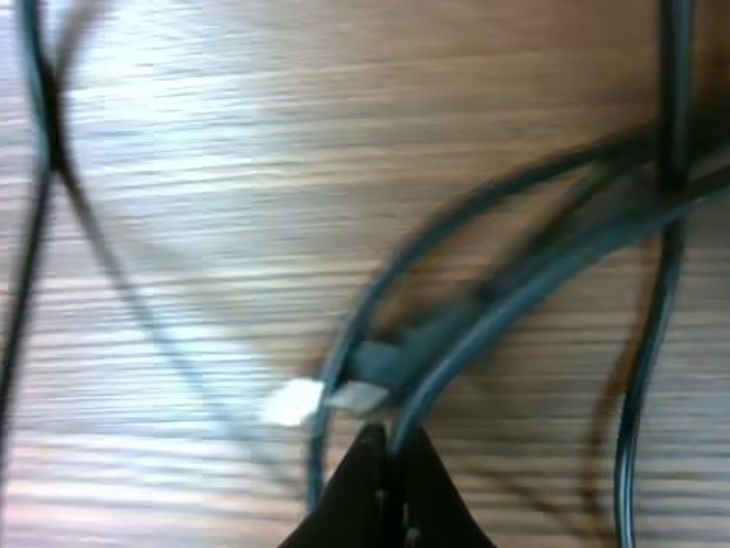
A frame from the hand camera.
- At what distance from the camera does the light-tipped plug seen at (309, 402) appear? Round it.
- Around 11 centimeters
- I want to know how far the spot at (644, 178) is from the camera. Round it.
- Around 8 centimeters
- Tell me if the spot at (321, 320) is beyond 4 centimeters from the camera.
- Yep
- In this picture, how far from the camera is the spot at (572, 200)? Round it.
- Around 8 centimeters
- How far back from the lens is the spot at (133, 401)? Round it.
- Around 11 centimeters
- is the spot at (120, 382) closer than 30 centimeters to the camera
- Yep
